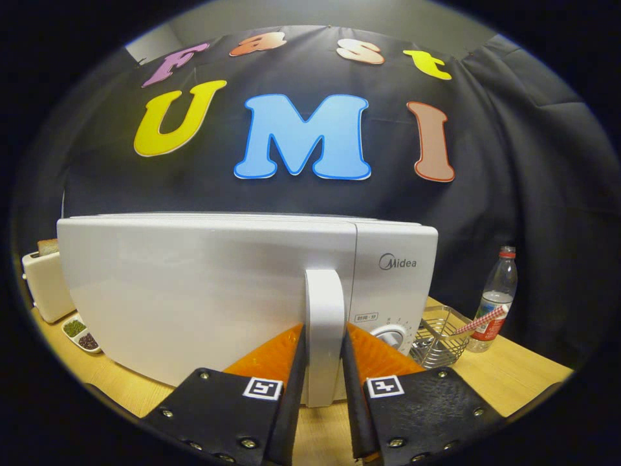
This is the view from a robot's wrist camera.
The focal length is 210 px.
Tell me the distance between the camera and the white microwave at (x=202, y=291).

12cm

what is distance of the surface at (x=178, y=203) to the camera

46cm

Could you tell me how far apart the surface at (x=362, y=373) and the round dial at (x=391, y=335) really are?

7cm

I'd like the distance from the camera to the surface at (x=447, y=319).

25cm

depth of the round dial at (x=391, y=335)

13cm

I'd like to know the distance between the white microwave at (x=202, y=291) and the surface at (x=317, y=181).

41cm

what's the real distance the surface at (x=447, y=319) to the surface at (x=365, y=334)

24cm

